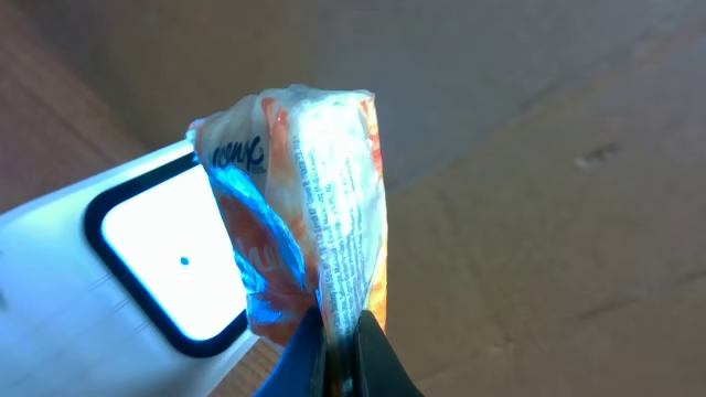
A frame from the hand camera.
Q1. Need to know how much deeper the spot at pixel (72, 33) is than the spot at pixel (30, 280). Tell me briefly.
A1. Estimated 13.3 centimeters.

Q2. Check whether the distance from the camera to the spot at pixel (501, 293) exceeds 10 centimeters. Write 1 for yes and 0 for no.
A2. 1

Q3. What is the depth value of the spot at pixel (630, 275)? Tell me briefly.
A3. Close to 21.2 centimeters.

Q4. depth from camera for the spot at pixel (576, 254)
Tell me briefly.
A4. Approximately 21.5 centimeters.

